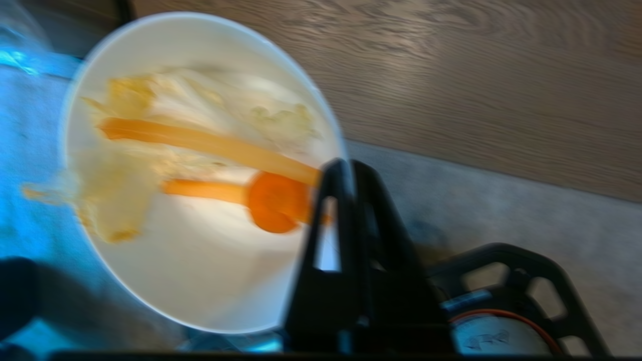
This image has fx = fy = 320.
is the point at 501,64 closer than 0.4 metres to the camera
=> Nope.
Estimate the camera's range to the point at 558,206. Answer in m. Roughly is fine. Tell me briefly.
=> Looks like 0.69 metres.
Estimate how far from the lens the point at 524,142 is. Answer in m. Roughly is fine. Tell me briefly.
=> About 0.68 metres.
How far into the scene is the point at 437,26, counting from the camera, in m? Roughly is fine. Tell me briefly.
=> Depth: 0.66 metres.
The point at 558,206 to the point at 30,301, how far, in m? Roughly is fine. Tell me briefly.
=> I'd say 1.52 metres.
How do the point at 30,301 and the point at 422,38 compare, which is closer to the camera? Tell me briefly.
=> The point at 422,38, by the look of it.
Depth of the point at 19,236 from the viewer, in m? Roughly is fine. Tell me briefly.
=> Close to 1.01 metres.
